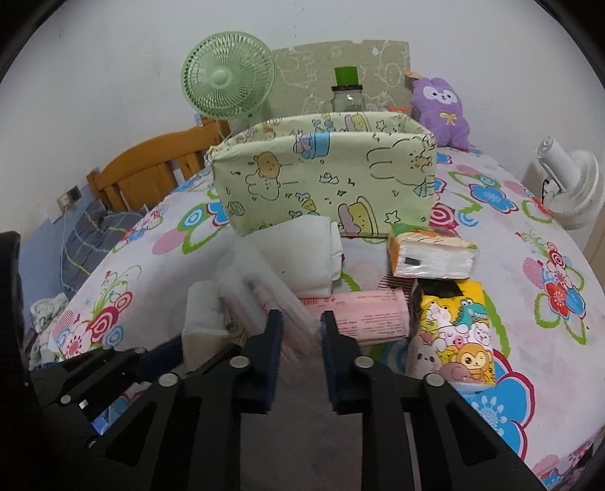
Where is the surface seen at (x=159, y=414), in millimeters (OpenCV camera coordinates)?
(-41, 45, 47)

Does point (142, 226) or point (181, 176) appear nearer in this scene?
point (142, 226)

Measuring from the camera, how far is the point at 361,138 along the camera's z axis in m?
0.145

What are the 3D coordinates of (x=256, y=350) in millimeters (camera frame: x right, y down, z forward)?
(-17, 36, 85)

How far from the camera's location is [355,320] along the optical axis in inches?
5.42

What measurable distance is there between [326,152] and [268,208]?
7.4 centimetres

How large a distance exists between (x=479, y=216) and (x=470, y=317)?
0.559ft

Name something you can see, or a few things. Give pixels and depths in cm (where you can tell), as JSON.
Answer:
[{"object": "pale green cartoon-print fabric bin", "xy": [325, 185], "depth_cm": 17.9}, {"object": "pink pack", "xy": [367, 315], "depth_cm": 13.8}, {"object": "clear plastic packet", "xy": [265, 302]}, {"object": "green fan", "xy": [229, 76], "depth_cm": 33.9}, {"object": "folded white cloth", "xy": [306, 261], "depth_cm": 15.7}, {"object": "yellow cartoon tissue box", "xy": [454, 340], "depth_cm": 9.6}]

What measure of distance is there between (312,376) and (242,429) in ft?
0.170

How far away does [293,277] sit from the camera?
153 mm

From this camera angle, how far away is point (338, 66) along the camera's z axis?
1.496 ft

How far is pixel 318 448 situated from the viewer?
0.090 meters

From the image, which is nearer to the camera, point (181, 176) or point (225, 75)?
point (225, 75)

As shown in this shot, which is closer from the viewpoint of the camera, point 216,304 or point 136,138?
point 216,304

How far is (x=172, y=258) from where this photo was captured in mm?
241

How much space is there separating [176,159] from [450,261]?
900 mm

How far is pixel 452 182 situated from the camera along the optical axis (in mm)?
274

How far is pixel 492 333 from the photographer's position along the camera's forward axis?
0.112m
